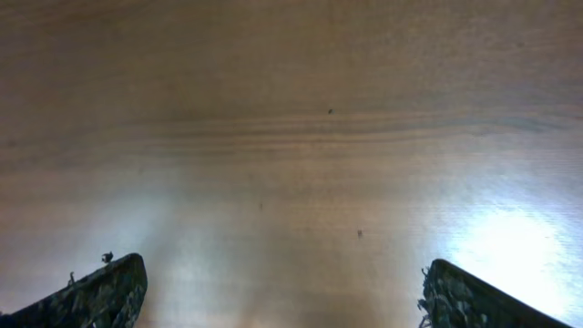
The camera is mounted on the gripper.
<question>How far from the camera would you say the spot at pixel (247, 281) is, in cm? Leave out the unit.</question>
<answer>37.6</answer>
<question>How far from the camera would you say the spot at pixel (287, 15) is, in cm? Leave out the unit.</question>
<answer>27.3</answer>
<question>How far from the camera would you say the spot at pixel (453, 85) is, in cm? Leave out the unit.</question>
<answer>25.7</answer>
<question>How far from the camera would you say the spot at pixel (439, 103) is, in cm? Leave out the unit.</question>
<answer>26.4</answer>
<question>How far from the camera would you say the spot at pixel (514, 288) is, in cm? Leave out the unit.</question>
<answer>29.8</answer>
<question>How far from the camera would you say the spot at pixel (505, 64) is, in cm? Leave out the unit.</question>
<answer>24.4</answer>
